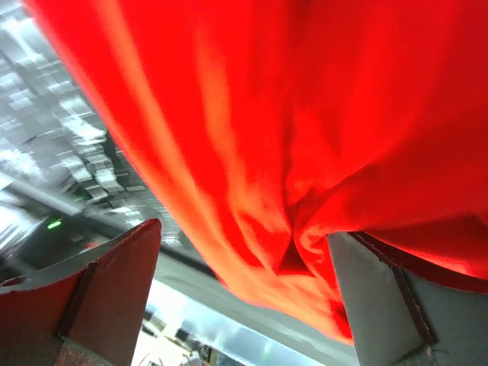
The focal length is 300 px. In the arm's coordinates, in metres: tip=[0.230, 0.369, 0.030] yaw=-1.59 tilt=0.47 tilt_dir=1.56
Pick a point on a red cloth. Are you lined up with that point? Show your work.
Red cloth: at (284, 123)
Spot straight below the gripper: (250, 213)
Offset right in the image: about 0.009 m
Offset up in the image: about 0.052 m
Image right, in the arm's axes = (cos(yaw), sin(yaw)) = (cos(-1.59), sin(-1.59)) = (-0.019, -1.000)
Image up, in the arm's axes = (-sin(yaw), cos(yaw)) = (1.000, -0.019)
Move = offset right * image right + offset up * image up = 0.009 * (-0.019, -1.000) + 0.052 * (1.000, -0.019) = (0.052, -0.010) m
Target = tip + move = (0.230, 0.369) + (0.052, -0.010) = (0.282, 0.359) m
Distance to move = sqrt(0.052^2 + (-0.010)^2) = 0.053 m
Lined up (within 0.02 m)? 0.053 >= 0.02, so no
